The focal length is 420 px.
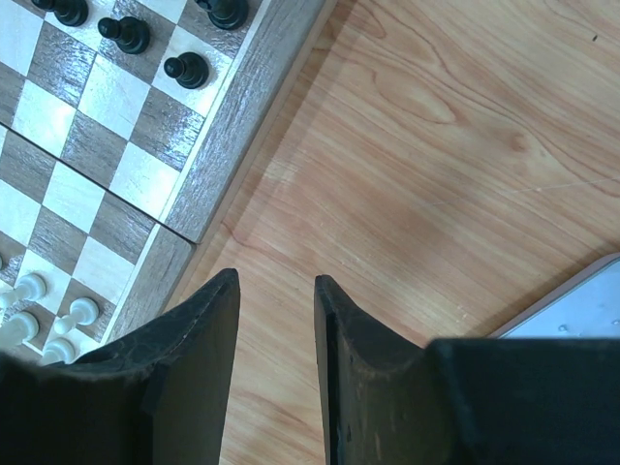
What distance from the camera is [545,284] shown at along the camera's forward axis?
8.47 inches

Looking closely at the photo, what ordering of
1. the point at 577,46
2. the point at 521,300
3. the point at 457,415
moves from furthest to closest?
the point at 521,300 > the point at 577,46 > the point at 457,415

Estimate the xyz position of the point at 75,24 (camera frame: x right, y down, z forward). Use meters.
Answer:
(-0.110, -0.097, 0.187)

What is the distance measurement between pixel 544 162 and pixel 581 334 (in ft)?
0.30

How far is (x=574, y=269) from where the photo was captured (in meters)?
0.21

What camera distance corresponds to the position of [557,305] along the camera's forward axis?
0.694ft

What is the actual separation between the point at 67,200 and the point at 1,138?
0.05m

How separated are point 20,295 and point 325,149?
0.608 ft

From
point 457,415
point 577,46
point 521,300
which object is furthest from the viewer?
point 521,300

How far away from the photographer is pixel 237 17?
0.572 feet

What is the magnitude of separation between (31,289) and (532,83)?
27.8 cm

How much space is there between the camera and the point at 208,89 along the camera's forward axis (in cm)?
18.8

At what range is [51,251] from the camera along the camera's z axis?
0.23 metres

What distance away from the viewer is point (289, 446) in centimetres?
26.8

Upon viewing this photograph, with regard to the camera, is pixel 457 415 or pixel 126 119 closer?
pixel 457 415

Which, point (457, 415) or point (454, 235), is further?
point (454, 235)

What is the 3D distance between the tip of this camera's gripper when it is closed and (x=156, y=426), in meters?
0.09

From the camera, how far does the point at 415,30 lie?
0.19m

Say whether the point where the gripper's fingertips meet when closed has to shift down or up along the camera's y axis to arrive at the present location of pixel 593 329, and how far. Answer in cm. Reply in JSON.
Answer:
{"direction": "down", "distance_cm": 3.2}

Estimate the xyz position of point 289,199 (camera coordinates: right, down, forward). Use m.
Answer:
(-0.011, -0.018, 0.223)

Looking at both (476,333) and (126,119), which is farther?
(476,333)

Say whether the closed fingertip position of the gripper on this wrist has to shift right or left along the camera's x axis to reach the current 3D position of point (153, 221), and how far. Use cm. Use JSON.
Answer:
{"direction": "left", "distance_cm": 6.8}

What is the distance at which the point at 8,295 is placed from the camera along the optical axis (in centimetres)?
21.4

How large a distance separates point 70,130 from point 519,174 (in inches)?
8.76

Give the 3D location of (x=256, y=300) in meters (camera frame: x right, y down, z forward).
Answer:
(-0.032, 0.040, 0.242)

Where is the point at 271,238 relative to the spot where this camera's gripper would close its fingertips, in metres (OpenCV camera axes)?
(-0.009, -0.014, 0.081)

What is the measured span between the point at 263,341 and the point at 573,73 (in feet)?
0.68
